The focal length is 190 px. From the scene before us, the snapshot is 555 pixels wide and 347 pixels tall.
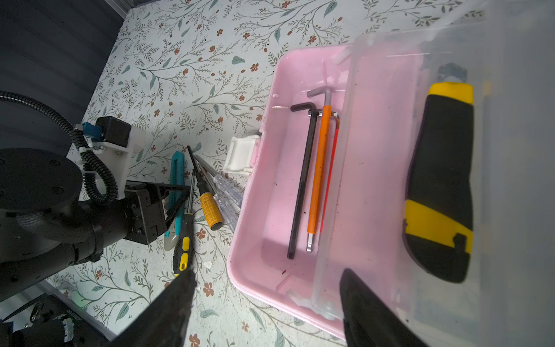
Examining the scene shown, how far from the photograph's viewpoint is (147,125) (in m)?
0.425

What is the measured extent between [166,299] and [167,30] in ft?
1.991

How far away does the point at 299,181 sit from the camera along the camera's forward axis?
27.0 cm

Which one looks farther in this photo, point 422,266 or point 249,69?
point 249,69

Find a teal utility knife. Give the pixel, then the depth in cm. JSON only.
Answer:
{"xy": [174, 168], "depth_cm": 34.6}

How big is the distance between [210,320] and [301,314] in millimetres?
166

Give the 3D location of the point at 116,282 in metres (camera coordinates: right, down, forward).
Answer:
(-0.267, 0.188, 0.343)

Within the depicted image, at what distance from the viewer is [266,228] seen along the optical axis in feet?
0.882

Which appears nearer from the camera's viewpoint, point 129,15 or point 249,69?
point 249,69

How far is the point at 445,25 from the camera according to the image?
161 millimetres

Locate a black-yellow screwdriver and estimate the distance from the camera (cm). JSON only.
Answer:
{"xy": [183, 243], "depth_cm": 29.1}

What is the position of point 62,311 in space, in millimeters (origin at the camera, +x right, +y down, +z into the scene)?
(-379, 247, 359)

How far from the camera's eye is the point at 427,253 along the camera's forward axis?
0.132 metres

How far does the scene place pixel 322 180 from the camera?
0.250m

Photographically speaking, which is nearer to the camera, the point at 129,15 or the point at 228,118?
the point at 228,118

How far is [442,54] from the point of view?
0.176m

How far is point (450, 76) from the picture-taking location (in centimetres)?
16.2

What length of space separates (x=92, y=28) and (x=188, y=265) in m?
0.720

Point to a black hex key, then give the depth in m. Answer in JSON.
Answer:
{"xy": [303, 186], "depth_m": 0.258}

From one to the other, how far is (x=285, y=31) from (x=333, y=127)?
209mm
